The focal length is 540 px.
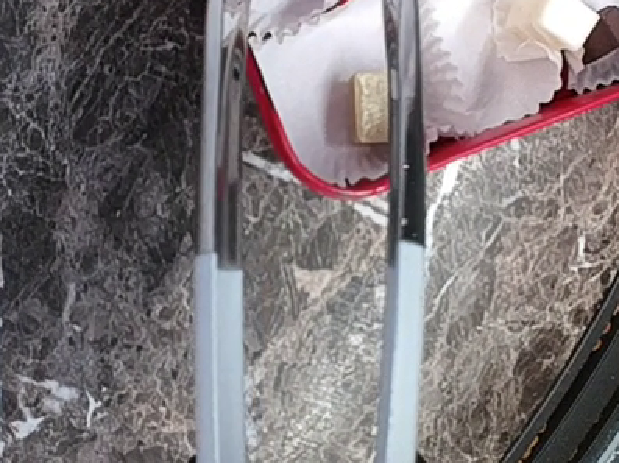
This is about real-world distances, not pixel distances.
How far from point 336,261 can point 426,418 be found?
84 mm

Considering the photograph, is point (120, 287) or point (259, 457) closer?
point (120, 287)

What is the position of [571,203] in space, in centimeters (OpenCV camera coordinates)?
(11.1, -1.0, 20.9)

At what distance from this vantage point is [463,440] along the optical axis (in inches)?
8.89

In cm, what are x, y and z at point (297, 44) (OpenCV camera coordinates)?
(-0.4, -6.0, 16.6)

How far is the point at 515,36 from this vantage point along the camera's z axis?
17.2cm

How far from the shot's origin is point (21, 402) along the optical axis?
203 millimetres

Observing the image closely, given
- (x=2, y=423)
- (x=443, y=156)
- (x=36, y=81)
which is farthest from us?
(x=2, y=423)

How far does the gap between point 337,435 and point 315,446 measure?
0.011 metres

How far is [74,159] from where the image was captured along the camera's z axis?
186mm

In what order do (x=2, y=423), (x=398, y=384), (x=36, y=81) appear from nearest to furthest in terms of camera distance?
(x=398, y=384) < (x=36, y=81) < (x=2, y=423)

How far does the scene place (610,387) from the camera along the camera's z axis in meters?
0.230

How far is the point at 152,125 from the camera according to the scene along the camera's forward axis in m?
0.186

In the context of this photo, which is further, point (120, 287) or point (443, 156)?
point (120, 287)

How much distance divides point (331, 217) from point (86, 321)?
10.5 centimetres

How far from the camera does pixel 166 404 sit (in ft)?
0.684

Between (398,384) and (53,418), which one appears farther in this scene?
(53,418)

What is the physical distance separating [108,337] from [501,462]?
0.615 feet

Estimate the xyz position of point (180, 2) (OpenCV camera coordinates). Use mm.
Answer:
(-47, -83, 178)

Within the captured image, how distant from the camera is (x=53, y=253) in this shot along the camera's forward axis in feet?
0.629

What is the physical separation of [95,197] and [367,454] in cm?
15.6

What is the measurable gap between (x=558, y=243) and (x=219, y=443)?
18.7 cm

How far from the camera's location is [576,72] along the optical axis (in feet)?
0.593
